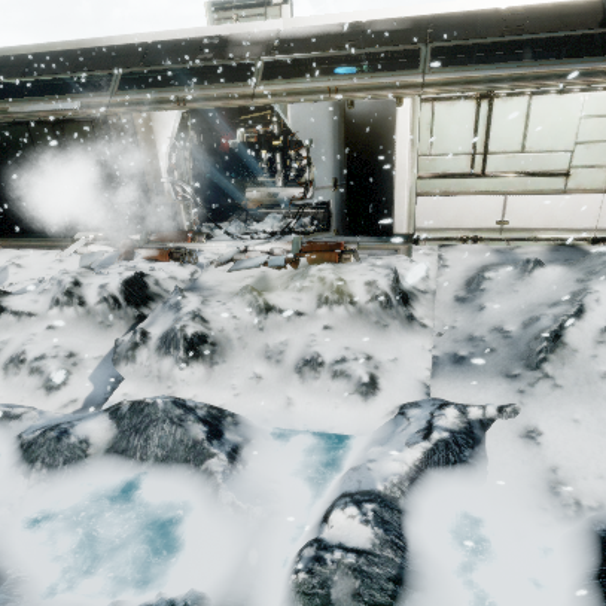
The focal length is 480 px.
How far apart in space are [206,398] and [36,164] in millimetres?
8913

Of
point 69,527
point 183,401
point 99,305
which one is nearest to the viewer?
point 69,527

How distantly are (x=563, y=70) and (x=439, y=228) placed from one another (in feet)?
11.6

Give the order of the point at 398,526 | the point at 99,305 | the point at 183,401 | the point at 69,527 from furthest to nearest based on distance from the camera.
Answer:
the point at 99,305 → the point at 183,401 → the point at 69,527 → the point at 398,526

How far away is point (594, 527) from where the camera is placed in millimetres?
4469

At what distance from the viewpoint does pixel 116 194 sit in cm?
1235

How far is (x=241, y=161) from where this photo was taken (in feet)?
65.9

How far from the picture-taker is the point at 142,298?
918 cm

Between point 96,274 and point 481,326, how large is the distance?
23.7ft

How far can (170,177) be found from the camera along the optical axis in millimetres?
11447

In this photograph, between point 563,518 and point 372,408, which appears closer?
point 563,518

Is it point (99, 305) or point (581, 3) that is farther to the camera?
point (581, 3)

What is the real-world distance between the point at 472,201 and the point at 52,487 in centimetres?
916

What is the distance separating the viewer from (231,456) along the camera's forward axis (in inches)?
229

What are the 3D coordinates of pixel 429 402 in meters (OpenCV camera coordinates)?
(1.78, 1.42, 6.50)

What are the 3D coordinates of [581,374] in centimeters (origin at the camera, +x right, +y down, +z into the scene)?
(380, 99, 632)

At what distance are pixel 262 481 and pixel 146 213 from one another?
895 centimetres

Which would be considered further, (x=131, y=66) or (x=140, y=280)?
(x=131, y=66)

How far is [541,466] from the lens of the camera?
532cm

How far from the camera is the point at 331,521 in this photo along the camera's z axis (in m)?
4.60

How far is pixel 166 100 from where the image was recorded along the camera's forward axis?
11.6m

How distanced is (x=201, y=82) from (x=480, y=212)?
459 inches

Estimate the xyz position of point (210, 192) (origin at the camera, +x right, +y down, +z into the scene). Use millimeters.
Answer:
(-3434, -3990, 18682)
